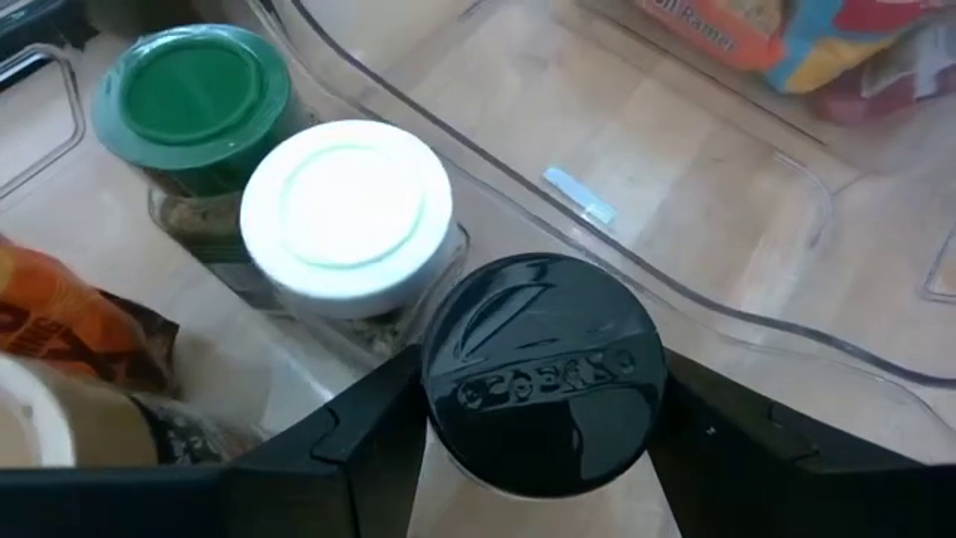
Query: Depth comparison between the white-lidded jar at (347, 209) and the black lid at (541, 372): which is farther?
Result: The white-lidded jar
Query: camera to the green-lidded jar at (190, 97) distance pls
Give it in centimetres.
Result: ~11.2 centimetres
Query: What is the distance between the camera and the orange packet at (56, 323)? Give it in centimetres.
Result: ~13.0 centimetres
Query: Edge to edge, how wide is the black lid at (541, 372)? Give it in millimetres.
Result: ~42 millimetres
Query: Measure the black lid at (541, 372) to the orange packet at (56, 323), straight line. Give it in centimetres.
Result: ~13.5 centimetres
